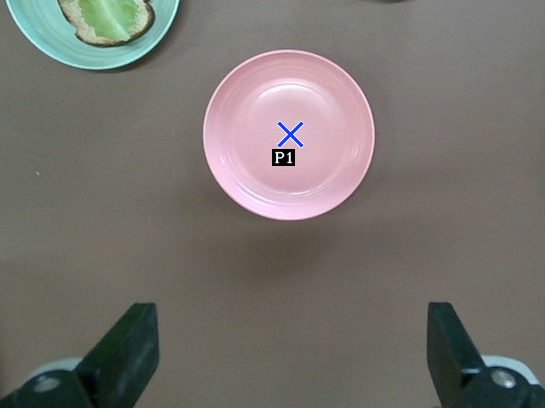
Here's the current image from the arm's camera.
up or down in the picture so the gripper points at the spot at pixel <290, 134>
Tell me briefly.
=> Move the hand up.
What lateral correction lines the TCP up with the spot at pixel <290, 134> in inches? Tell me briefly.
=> Looks like 1.2 in left.
